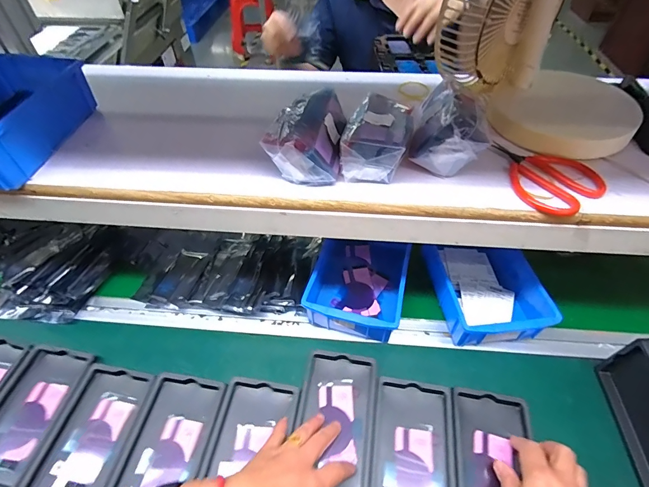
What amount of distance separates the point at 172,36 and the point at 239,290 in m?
1.498

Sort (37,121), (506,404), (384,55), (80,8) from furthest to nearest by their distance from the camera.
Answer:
(80,8) → (384,55) → (506,404) → (37,121)

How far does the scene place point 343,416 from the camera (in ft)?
1.465

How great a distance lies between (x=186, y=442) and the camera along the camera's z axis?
425 mm

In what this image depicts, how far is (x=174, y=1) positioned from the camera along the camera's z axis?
4.953ft

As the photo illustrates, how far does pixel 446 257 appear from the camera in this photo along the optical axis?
0.591 metres

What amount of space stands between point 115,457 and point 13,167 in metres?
0.340

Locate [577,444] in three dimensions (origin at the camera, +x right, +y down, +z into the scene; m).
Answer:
(0.310, 0.246, 0.438)

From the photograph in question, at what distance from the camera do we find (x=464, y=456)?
1.366ft

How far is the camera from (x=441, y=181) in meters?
0.394

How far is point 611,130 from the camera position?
409 millimetres

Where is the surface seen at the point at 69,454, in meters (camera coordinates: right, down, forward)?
(-0.299, 0.247, 0.419)

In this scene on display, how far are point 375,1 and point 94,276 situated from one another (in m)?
0.826

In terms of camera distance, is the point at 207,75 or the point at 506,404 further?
the point at 207,75

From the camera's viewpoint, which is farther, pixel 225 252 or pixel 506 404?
pixel 225 252

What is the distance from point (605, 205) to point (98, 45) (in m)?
1.443

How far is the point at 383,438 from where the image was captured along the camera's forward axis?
17.01 inches

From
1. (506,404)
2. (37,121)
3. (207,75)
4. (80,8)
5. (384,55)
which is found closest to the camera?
(37,121)

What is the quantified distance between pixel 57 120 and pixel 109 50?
1.004 m

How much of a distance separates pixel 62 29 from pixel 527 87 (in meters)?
1.442

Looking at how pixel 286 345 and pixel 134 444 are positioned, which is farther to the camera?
pixel 286 345

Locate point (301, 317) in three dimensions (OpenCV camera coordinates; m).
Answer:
(-0.035, 0.112, 0.542)

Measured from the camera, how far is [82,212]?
417 mm
